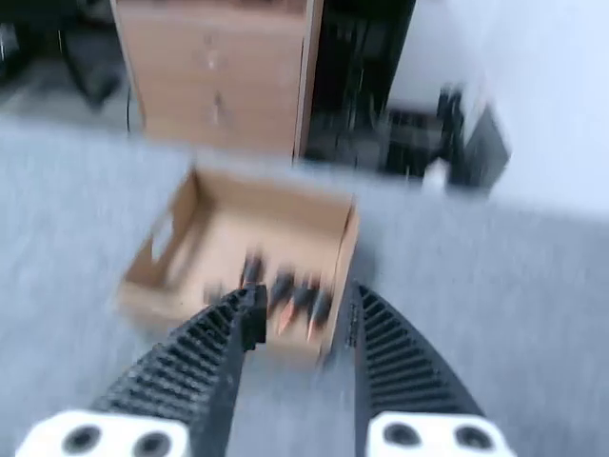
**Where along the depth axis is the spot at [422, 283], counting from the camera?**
0.47 m

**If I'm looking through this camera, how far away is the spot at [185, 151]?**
0.59 m

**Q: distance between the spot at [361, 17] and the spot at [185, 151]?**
1.00 m

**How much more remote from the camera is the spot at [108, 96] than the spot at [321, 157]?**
0.27 m

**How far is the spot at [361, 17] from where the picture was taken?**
1.35 m

